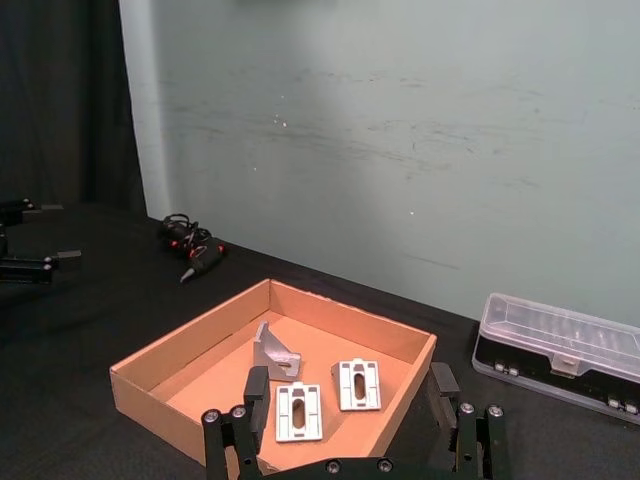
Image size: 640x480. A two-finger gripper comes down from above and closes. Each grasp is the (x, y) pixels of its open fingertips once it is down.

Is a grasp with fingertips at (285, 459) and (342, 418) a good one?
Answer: No

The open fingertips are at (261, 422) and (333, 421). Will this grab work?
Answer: Yes

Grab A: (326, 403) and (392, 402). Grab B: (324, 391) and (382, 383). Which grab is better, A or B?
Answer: B

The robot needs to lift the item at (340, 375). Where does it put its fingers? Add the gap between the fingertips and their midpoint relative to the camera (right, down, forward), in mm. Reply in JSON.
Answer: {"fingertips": [[323, 389], [386, 386]], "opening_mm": 57, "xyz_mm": [32, 130, 346]}

